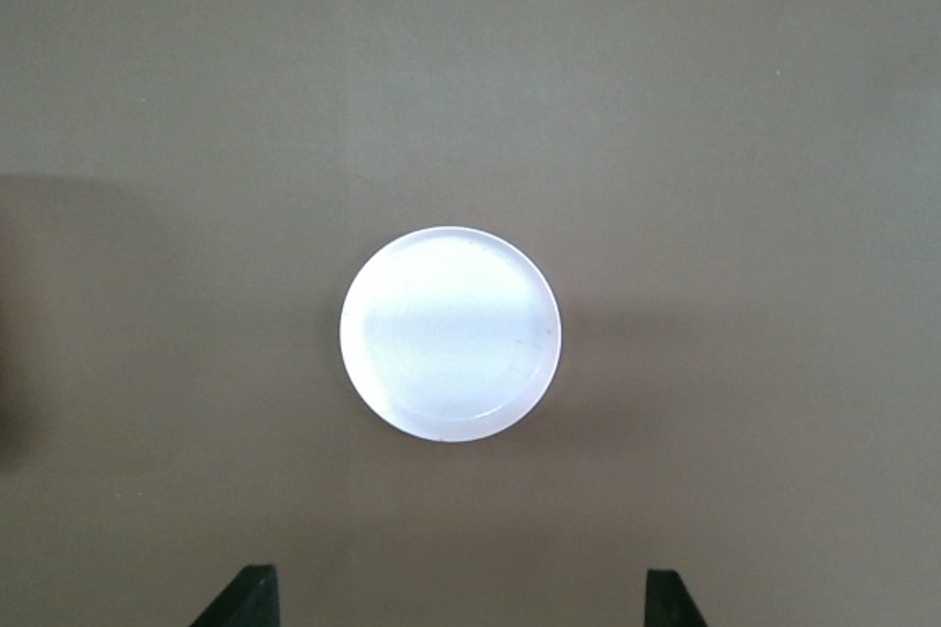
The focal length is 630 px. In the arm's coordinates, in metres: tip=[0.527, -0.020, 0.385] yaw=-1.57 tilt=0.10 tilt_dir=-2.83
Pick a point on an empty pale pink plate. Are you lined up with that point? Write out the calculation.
Empty pale pink plate: at (450, 335)
Spot straight below the gripper: (478, 331)
Gap right in the image ≈ -0.024 m
Gap up in the image ≈ -0.003 m
Image right, in the arm's axes = (cos(yaw), sin(yaw)) = (cos(-1.57), sin(-1.57)) = (0.001, -1.000)
Image up, in the arm's axes = (-sin(yaw), cos(yaw)) = (1.000, 0.001)
Move = gap right · image right + gap up · image up = -0.024 · (0.001, -1.000) + (-0.003) · (1.000, 0.001) = (-0.003, 0.024) m
Goal = tip + move = (0.527, -0.020) + (-0.003, 0.024) = (0.524, 0.004) m
Distance to move = √((-0.003)² + 0.024²) = 0.024 m
Lined up (within 0.02 m)? 0.024 ≥ 0.02, so no
